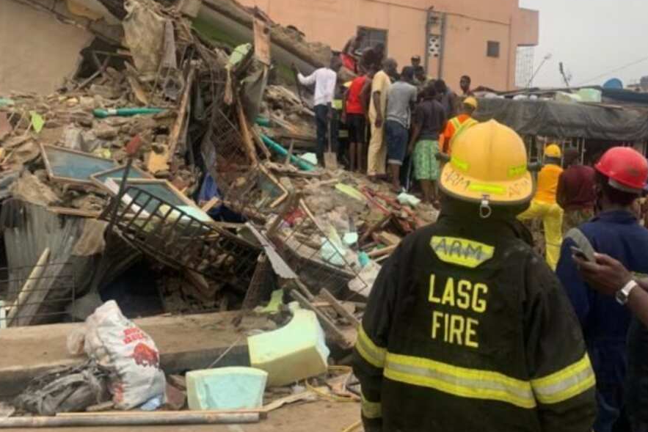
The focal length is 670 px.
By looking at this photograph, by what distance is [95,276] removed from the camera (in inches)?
240

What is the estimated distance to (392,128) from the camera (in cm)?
922

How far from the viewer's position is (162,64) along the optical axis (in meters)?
10.2

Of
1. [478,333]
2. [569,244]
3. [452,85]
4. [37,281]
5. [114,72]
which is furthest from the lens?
[452,85]

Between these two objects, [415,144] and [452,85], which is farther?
[452,85]

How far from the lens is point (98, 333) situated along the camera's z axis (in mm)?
4192

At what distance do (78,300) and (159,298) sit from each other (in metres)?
0.71

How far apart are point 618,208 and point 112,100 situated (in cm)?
891

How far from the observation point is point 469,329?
181cm

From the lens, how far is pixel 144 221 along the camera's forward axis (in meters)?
5.54

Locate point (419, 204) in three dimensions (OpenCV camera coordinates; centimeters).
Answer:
(126, -15, 887)

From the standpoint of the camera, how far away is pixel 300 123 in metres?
11.3

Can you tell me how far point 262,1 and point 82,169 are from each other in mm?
17621

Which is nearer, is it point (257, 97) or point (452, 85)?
point (257, 97)

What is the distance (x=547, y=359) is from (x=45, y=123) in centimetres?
841

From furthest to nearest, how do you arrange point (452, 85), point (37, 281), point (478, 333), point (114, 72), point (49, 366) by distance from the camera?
point (452, 85) → point (114, 72) → point (37, 281) → point (49, 366) → point (478, 333)

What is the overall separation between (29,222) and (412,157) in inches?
203

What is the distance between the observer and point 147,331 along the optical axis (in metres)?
5.06

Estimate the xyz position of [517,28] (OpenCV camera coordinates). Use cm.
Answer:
(808, -780, 2747)

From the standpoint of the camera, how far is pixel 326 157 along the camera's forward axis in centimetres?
990

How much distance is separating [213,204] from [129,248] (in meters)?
1.37

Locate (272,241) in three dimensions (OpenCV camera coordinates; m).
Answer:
(-0.41, 0.20, 5.44)

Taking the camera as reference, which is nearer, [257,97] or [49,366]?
[49,366]
